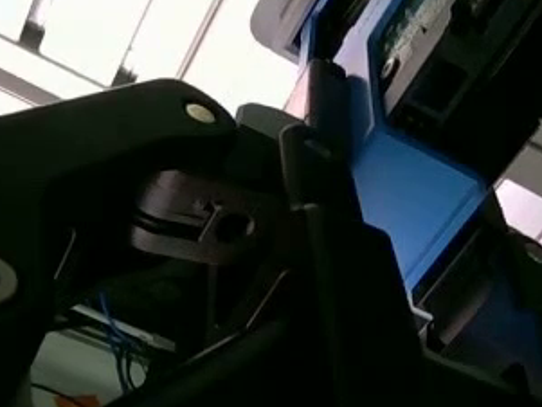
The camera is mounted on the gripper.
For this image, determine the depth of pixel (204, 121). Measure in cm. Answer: 10.9
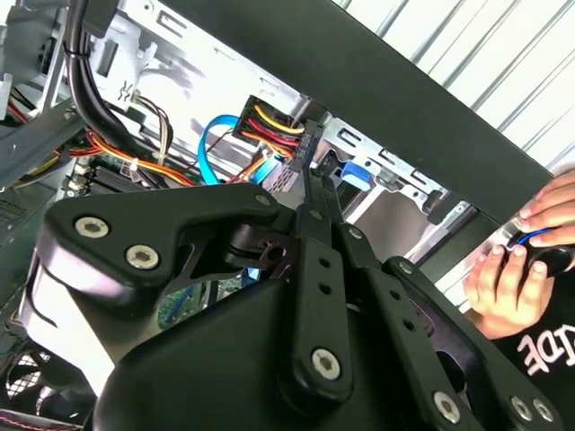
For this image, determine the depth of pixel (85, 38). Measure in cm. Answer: 17.1
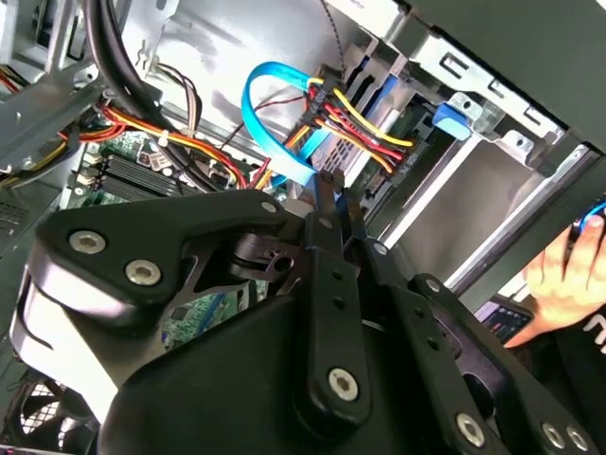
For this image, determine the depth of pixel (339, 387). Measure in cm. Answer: 6.3
